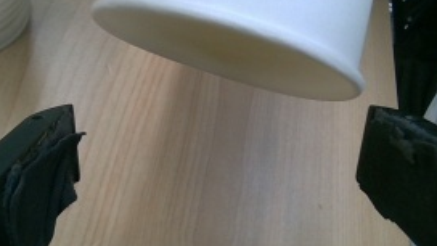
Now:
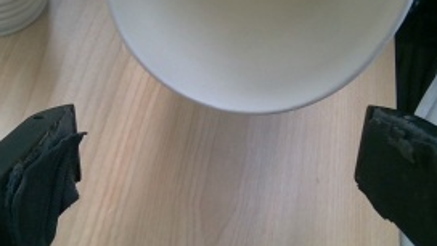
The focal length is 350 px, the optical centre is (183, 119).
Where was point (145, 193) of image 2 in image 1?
[133, 226]
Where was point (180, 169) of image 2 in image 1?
[171, 198]
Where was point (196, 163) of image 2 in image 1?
[189, 190]
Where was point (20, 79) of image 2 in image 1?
out of view
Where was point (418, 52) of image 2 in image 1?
[417, 67]
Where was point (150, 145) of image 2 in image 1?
[138, 172]
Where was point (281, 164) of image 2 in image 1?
[281, 190]
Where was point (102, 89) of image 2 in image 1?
[86, 112]
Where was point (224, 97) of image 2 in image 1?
moved
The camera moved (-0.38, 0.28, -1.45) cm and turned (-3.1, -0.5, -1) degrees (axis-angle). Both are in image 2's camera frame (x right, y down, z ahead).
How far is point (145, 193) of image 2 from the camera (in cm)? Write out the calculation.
Same point in image 1: (133, 226)
Lens distortion: small
Corrected for the turn = (133, 226) rotated by (3.1, 0.5, 1) degrees = (135, 205)
Disparity in y = 205 - 193 = 12 px
Pixels from centre = 205 - 119 = 86 px
Depth = (focal length * move down - pixels from centre * move ahead) / disparity = (350 * 0.28 - 86 * (-1.45)) / 12 = (98 - (-124.7)) / 12 = 222.7 / 12 = 18.6 cm
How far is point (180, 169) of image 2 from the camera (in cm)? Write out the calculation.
Same point in image 1: (171, 198)
Lens distortion: small
Corrected for the turn = (171, 198) rotated by (3.1, 0.5, 1) degrees = (173, 178)
Disparity in y = 178 - 169 = 9 px, too small to triangulate
Depth: about 20.2 cm
